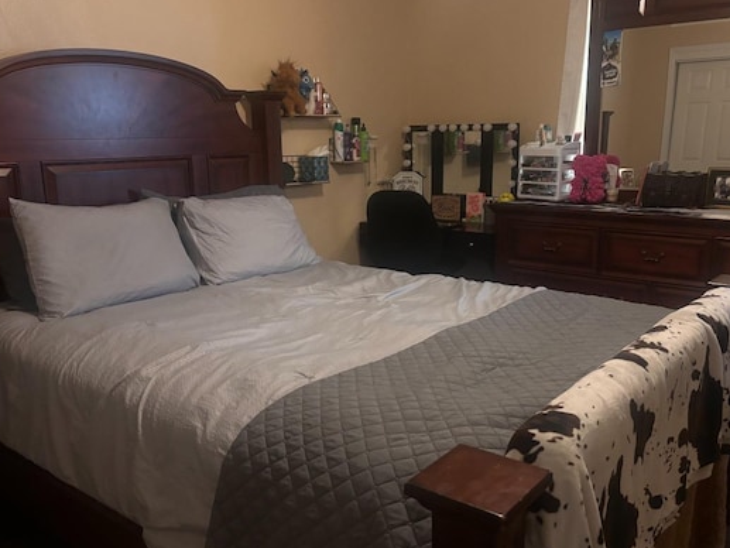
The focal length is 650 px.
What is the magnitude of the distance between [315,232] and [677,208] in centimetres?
189

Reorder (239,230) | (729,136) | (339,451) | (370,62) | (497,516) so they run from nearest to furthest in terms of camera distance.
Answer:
(497,516) < (339,451) < (239,230) < (729,136) < (370,62)

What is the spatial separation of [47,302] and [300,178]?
1.69m

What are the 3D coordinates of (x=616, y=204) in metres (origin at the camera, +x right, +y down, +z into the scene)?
(1.30, -0.36, 3.32)

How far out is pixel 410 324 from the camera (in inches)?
77.4

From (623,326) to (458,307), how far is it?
20.6 inches

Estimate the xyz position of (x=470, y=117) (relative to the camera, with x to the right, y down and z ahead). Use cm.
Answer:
(65, -95, 398)

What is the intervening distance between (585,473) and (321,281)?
1687 millimetres

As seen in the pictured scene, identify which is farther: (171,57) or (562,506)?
(171,57)

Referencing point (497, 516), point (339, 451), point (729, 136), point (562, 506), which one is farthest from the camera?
point (729, 136)

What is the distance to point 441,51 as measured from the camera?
4.05 m

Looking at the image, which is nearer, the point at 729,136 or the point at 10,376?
the point at 10,376

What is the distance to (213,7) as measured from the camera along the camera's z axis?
9.94 ft

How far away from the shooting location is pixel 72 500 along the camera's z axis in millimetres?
1777

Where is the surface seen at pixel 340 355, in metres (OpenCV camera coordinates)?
(-0.06, 0.21, 1.67)

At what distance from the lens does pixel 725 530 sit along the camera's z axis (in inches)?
70.8

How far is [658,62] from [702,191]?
721 millimetres

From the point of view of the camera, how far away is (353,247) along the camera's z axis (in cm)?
398

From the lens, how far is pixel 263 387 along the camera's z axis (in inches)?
56.9

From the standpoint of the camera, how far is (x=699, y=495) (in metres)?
1.79

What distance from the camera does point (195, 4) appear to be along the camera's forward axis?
116 inches

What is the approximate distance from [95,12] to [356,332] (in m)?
1.75
